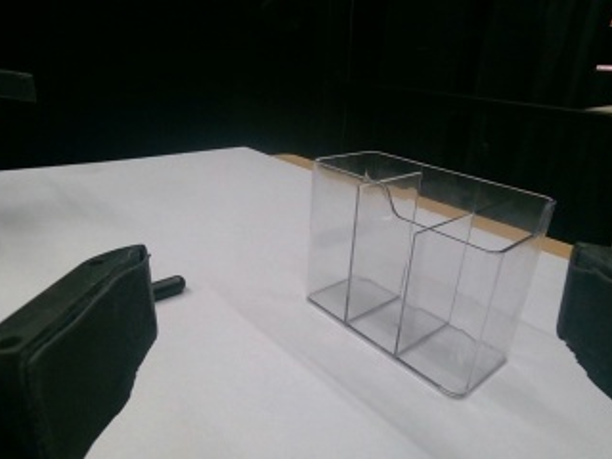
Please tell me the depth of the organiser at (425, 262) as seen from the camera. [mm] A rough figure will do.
209

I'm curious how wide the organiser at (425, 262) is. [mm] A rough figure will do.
131

